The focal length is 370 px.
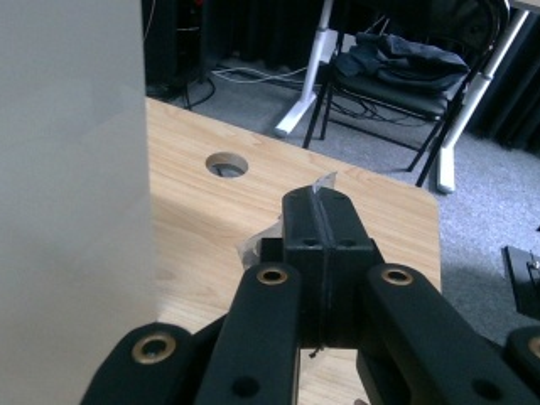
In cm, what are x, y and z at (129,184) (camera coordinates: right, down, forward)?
(-6.6, -0.8, 17.1)

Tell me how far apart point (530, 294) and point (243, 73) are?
1.736 meters

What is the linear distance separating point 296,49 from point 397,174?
993 mm

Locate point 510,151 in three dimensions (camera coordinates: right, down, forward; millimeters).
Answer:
(1299, -278, 1946)

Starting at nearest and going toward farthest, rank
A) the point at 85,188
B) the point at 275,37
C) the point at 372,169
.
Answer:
the point at 85,188
the point at 372,169
the point at 275,37

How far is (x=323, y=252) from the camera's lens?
8.3cm

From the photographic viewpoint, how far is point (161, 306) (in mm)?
281

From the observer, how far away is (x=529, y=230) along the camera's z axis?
1.439 m

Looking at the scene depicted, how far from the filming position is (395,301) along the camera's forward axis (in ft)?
0.215

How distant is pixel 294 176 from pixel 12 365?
1.101ft

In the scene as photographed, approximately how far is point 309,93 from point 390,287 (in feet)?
6.169

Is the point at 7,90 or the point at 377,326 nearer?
the point at 377,326

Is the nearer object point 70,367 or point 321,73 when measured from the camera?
point 70,367

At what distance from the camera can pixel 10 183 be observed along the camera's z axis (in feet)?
0.361

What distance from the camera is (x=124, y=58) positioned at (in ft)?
0.451

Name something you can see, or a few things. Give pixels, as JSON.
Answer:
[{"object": "thin clear scrap", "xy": [324, 181]}]

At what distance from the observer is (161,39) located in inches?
61.38

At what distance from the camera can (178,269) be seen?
309mm
